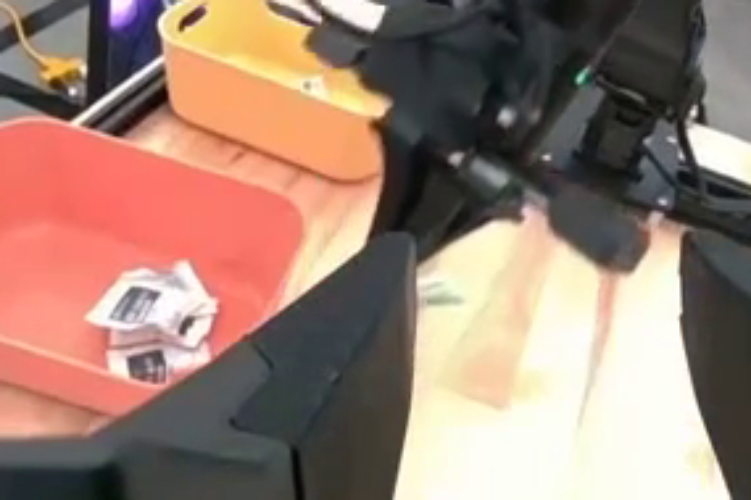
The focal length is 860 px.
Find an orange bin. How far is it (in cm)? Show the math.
Pixel: (56, 209)
Endpoints: (34, 392), (118, 139)
Apparent span = sqrt((118 - 34)^2 + (392 - 139)^2) = 267 px
Actual span: about 15.4 cm
Depth = focal length * actual span / apparent span = 860 * 15.4 / 267 = 49.6 cm
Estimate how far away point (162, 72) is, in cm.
69.8
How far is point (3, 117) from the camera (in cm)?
186.0
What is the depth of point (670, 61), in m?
0.663
